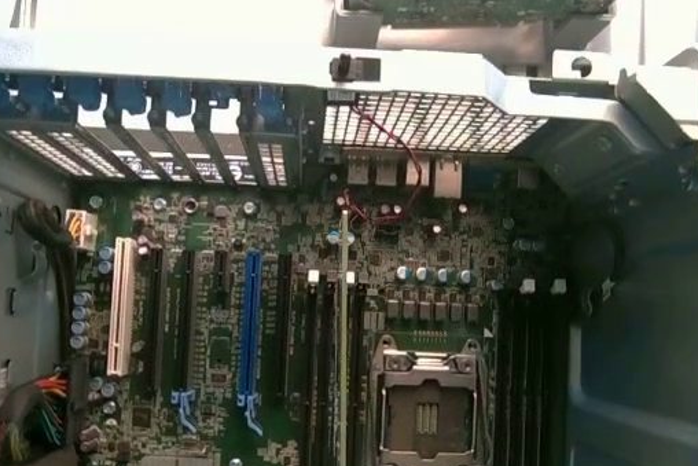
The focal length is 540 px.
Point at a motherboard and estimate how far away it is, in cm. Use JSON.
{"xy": [212, 322], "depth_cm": 35.2}
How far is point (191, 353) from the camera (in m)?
0.346
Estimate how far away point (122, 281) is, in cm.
33.8
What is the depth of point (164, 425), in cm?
34.7
